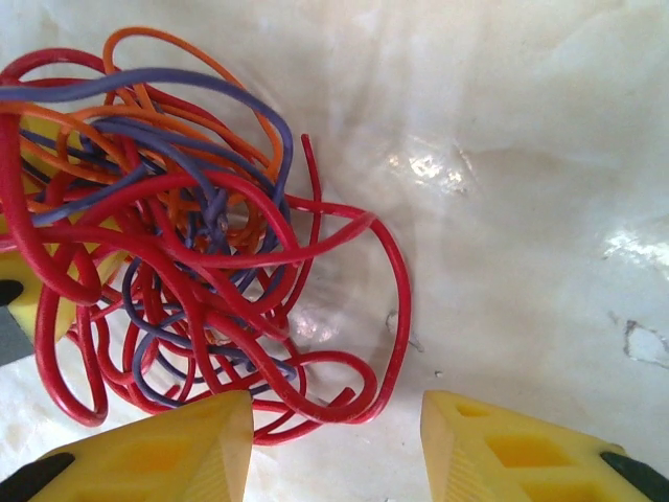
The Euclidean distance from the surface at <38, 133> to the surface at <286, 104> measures 61 millimeters.
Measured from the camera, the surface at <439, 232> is 96 millimeters away.
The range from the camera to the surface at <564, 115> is 82 millimeters.
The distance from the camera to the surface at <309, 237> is 109 millimeters.
